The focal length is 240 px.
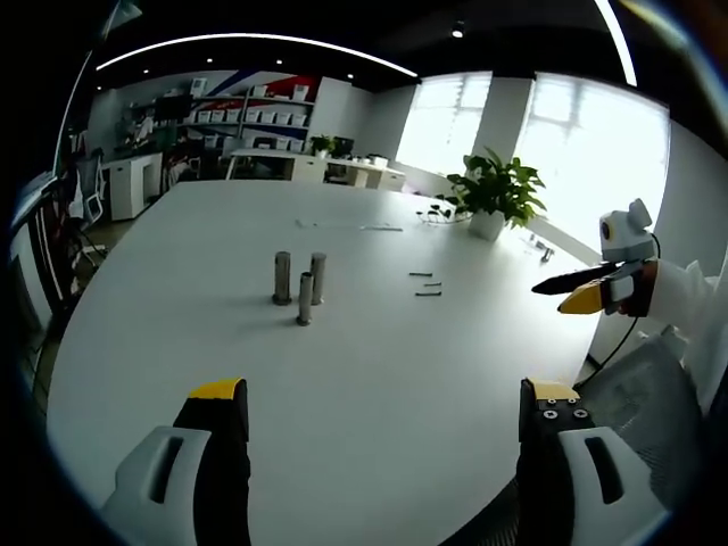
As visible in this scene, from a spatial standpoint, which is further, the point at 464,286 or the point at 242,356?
the point at 464,286

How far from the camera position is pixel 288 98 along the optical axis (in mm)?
3742

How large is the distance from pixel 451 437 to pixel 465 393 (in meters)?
0.062

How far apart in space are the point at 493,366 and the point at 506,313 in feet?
0.547

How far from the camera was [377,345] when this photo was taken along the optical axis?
0.269 m

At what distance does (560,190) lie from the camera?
6.022ft

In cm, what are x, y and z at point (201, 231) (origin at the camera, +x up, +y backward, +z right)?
(9.6, -39.3, -36.6)

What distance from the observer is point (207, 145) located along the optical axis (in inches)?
133.38

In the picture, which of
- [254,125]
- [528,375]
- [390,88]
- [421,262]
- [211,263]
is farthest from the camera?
[390,88]

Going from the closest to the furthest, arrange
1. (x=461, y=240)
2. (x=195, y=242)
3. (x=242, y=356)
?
(x=242, y=356) < (x=195, y=242) < (x=461, y=240)

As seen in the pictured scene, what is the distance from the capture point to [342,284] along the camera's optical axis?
36.0cm

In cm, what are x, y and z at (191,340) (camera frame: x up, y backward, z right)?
(-6.6, -19.1, -19.8)

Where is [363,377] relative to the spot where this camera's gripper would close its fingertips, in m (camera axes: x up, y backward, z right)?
(-0.039, -0.109, -0.019)

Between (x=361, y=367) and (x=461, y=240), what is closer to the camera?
(x=361, y=367)

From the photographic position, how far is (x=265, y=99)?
139.08 inches

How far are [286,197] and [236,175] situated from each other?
405.2 cm

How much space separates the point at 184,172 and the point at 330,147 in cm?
254.1

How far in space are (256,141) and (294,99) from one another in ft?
3.954

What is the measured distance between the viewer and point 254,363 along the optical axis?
0.200 metres

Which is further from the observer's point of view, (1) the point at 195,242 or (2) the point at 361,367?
(1) the point at 195,242

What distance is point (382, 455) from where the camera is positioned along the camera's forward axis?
0.156 metres

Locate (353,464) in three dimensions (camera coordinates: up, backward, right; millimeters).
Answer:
(-143, -144, -20)

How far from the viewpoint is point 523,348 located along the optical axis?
321 mm

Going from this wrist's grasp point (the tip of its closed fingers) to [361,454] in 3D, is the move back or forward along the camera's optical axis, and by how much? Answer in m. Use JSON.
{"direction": "forward", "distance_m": 0.038}

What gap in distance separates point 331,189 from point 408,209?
1.116 feet

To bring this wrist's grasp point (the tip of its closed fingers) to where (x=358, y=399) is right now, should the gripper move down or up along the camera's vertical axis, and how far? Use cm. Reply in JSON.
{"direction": "down", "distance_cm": 5.2}

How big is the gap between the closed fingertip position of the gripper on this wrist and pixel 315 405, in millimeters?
103
